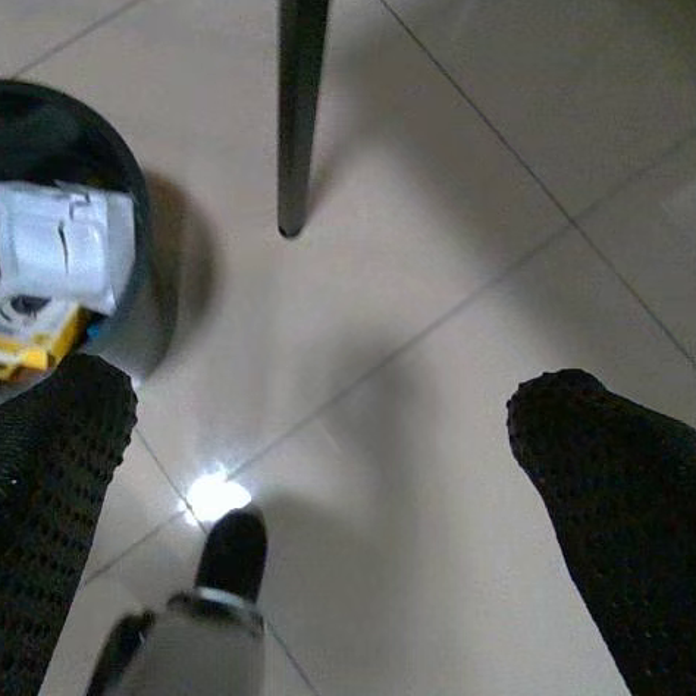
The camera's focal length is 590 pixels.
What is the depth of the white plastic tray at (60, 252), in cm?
52.8
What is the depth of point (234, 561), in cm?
58.1
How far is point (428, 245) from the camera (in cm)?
66.8
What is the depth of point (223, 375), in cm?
65.0
